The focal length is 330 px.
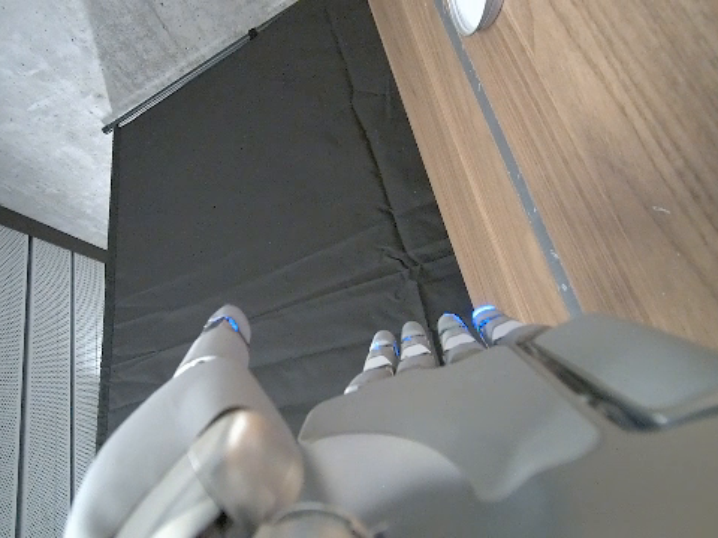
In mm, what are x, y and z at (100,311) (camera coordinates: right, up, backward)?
(-1297, -196, -1510)

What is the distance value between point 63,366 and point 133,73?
1.143m

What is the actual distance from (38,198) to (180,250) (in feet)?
3.214

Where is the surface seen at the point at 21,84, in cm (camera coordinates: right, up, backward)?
(-98.7, 49.7, -88.0)

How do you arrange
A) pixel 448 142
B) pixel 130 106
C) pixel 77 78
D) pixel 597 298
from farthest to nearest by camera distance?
pixel 130 106 → pixel 77 78 → pixel 448 142 → pixel 597 298

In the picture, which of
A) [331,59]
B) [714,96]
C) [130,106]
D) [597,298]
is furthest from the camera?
[130,106]

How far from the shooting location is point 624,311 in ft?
0.659

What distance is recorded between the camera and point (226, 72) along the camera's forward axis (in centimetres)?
94.4

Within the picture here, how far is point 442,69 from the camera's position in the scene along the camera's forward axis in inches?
15.33

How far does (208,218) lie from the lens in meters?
0.811

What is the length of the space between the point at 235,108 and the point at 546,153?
34.18 inches

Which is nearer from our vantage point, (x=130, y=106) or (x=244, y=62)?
(x=244, y=62)

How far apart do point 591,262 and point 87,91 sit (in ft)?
4.335

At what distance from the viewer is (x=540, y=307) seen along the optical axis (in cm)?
29.7

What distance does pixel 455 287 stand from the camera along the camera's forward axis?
2.011ft

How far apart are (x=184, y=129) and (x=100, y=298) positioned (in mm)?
1123

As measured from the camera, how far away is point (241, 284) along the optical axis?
73.1 centimetres

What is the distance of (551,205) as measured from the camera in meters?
0.246

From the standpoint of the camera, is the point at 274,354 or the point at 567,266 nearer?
the point at 567,266

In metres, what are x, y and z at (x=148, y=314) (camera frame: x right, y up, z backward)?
(-0.526, -0.105, -0.765)

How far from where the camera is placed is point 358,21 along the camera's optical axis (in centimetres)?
84.2

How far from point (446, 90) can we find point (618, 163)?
0.253 meters
